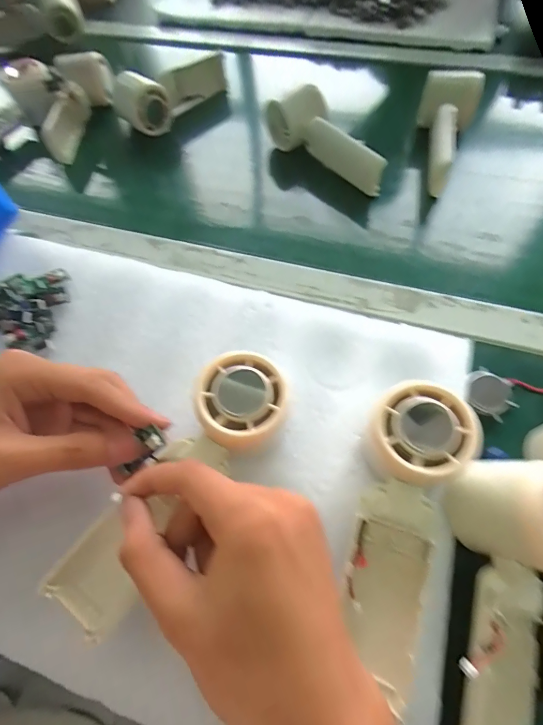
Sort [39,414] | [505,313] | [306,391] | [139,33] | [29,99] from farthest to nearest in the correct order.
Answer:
[139,33], [29,99], [505,313], [306,391], [39,414]

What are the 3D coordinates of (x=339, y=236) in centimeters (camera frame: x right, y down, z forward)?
(11.7, -21.7, 63.7)

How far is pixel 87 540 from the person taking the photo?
19.6 centimetres

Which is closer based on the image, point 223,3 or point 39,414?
point 39,414

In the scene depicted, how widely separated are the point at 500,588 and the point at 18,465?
0.836 feet

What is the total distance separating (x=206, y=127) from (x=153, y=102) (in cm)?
11.5

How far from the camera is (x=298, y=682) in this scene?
0.13m

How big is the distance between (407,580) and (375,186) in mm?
361

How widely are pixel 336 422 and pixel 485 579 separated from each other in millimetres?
118

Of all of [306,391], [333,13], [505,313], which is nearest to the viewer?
[306,391]

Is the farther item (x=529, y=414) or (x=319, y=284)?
(x=319, y=284)

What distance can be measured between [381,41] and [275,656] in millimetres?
747

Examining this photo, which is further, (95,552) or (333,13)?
(333,13)

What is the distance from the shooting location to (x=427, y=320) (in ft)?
1.05

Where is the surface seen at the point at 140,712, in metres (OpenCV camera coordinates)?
(-0.068, 0.181, 0.191)

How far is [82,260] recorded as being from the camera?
0.33 meters

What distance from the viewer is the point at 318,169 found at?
0.52 meters

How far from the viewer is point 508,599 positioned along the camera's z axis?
192mm

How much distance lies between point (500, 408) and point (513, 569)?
0.12 m

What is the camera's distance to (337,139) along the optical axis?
38.0 cm

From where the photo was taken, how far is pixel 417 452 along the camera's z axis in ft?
0.65

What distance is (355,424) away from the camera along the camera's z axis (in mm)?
256

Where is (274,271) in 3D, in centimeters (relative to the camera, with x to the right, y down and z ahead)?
(0.3, -8.7, 35.2)
